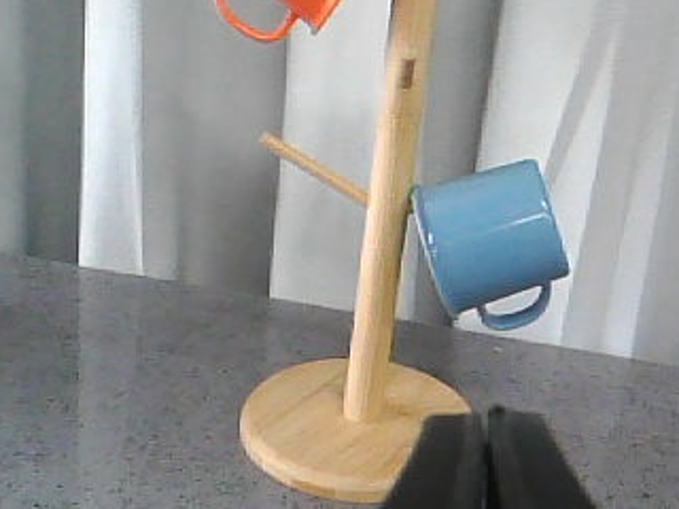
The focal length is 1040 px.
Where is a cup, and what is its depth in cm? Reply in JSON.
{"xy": [491, 238], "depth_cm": 51.8}
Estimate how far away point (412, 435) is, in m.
0.567
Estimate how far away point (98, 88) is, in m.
0.680
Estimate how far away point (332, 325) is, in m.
0.694
